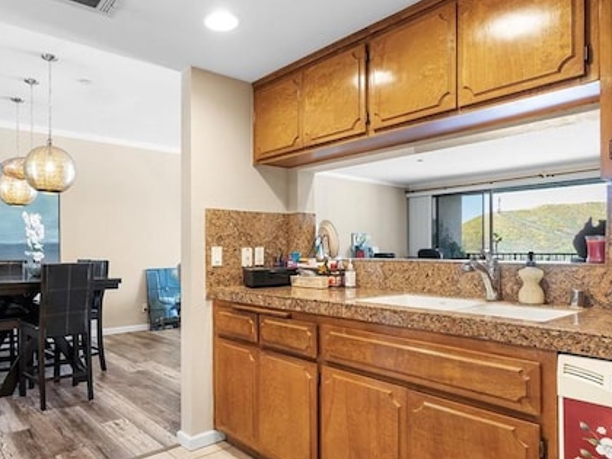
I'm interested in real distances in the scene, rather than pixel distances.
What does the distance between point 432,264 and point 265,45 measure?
1.49 meters

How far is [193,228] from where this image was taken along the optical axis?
2.65 metres

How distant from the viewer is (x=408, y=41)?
7.26 ft

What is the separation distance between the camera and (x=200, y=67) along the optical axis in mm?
2739

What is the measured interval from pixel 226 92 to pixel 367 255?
1371 millimetres

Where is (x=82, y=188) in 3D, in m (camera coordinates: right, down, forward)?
(-2.85, -0.52, 5.41)

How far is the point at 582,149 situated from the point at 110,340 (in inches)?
202

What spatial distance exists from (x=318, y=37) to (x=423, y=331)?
63.9 inches

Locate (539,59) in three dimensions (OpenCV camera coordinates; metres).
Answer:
(0.86, -0.63, 1.83)

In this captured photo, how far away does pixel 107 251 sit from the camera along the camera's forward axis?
563cm

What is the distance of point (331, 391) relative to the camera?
201 centimetres

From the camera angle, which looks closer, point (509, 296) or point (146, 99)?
point (509, 296)

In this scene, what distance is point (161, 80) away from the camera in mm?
3829

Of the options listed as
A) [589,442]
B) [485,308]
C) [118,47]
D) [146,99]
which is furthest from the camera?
[146,99]

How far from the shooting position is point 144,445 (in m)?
2.56

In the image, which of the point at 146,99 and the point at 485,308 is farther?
the point at 146,99

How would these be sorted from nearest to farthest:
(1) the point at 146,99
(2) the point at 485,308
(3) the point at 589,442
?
(3) the point at 589,442
(2) the point at 485,308
(1) the point at 146,99

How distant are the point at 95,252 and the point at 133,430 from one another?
3346mm

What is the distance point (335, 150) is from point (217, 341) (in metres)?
1.35

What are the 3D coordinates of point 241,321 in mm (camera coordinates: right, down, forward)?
(-374, 522, 2492)

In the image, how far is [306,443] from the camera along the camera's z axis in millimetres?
2113

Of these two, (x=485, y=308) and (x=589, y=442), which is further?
(x=485, y=308)

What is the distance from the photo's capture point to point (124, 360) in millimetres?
4400
